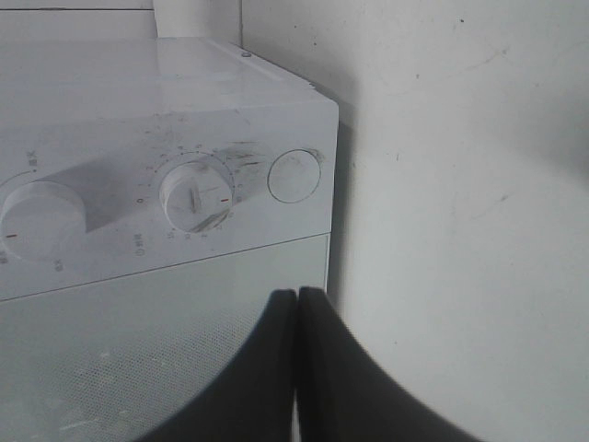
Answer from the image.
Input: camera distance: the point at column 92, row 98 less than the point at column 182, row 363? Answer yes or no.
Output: Yes
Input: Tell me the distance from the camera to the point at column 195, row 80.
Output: 0.308 m
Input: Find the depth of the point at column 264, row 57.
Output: 0.444 m
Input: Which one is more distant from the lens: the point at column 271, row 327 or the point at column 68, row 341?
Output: The point at column 68, row 341
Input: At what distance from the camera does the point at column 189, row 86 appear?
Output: 0.293 m
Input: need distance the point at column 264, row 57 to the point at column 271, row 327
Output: 0.388 m
